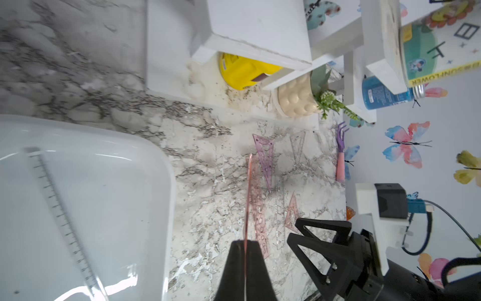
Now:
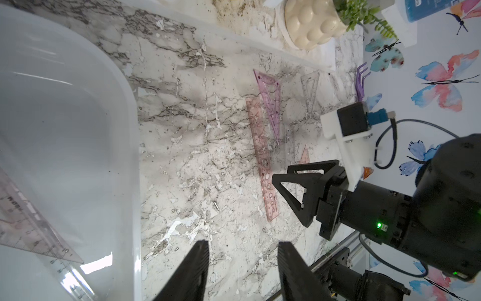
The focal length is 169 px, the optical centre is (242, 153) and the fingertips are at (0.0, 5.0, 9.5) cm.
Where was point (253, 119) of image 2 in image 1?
[251, 173]
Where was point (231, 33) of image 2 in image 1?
[238, 111]
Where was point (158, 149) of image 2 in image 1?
[177, 201]
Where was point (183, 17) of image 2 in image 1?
[205, 104]
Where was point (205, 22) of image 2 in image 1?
[219, 107]
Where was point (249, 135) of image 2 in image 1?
[247, 186]
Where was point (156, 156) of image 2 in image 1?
[175, 206]
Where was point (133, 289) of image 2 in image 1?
out of view
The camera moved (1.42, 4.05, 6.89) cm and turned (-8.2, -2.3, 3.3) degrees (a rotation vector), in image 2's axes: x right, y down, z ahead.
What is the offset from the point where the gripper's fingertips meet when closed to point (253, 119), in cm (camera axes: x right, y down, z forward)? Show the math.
Match in image 1: (251, 173)
Lens distortion: small, but non-square pixels can throw off triangulation
Depth ≈ 28.4 cm
Right of the camera ≈ 1.9 cm
Down from the camera ≈ -5.4 cm
From the fingertips = (right, down, depth) − fingertips = (1.9, -5.4, 28.4) − (0.0, 5.0, 9.5) = (1.9, -10.4, 18.9) cm
Between the fingers? no
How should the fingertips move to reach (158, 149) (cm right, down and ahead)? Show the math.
Match in image 1: (177, 201)
Lens distortion: small
With the camera's turn undone = (177, 201) rotated by (8.2, 2.3, -3.3) degrees = (189, 179)
Parallax in x = 189 − 158 = 31 px
Pixels from centre = 189 − 242 = -53 px
Depth = (focal length × move right − pixels from centre × move ahead) / parallax = (169 × 1.42 − (-53) × 6.89) / 31 = (239.98 − (-365.17)) / 31 = 605.15 / 31 = 19.5 cm
Right of the camera = (x − centre x) × depth / focal length = (158 − 242) × 19.5 / 169 = -9.7 cm
Down from the camera = (y − centre y) × depth / focal length = (149 − 153) × 19.5 / 169 = -0.5 cm
From the fingertips = (right, down, depth) − fingertips = (-9.7, -0.5, 19.5) − (0.0, 5.0, 9.5) = (-9.7, -5.5, 10.0) cm
Between the fingers? no
